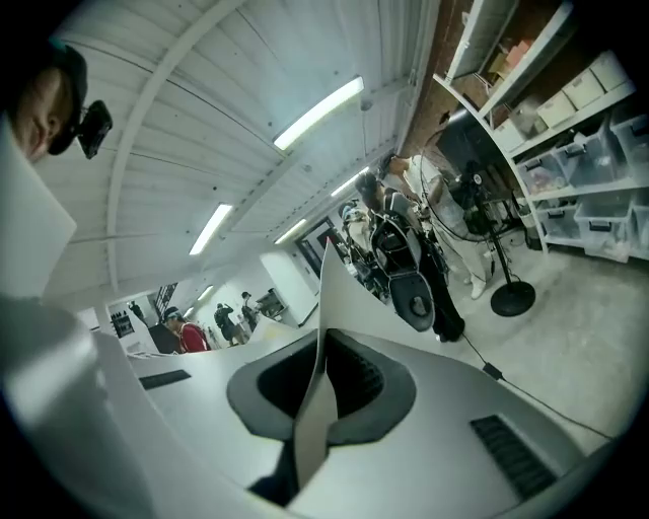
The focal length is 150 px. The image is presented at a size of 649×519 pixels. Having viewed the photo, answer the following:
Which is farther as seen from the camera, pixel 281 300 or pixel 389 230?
pixel 281 300

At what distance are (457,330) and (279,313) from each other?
13.159 ft

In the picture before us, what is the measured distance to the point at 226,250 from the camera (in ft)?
12.622

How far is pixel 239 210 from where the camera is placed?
2.675m

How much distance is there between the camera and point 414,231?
93.1 cm

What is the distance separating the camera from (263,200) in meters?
2.991

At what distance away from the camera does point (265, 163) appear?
2134mm

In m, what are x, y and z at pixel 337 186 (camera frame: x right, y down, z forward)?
(0.292, -1.891, 4.072)

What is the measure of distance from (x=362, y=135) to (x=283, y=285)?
14.309 ft

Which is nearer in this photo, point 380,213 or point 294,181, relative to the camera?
point 380,213

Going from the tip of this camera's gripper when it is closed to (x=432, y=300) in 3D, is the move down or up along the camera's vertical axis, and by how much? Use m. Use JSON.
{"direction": "down", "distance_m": 0.262}

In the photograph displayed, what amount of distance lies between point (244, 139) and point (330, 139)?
1.535 metres

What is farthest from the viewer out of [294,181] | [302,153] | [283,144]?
[294,181]

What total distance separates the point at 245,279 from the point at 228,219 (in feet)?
7.530

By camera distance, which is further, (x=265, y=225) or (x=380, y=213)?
(x=265, y=225)

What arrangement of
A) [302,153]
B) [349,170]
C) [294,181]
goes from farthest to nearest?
[349,170] > [294,181] > [302,153]

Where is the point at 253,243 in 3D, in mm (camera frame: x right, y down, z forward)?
(-2235, -302, 4393)

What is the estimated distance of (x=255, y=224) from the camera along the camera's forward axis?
372.0 cm

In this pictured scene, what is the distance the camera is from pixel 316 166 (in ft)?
9.903

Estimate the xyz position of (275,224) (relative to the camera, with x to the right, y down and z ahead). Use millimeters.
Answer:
(-1562, -890, 4498)

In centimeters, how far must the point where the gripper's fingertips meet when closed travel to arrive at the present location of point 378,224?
98.0

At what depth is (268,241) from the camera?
501.5cm

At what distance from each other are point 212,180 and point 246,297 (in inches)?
124.59

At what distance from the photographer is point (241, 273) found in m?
4.453

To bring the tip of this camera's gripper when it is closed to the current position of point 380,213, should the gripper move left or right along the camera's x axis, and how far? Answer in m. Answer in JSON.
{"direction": "right", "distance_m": 0.368}

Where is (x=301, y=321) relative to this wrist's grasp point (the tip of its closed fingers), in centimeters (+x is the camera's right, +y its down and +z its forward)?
(-70.5, 189.2, 402.7)

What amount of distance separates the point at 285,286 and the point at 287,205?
7.719ft
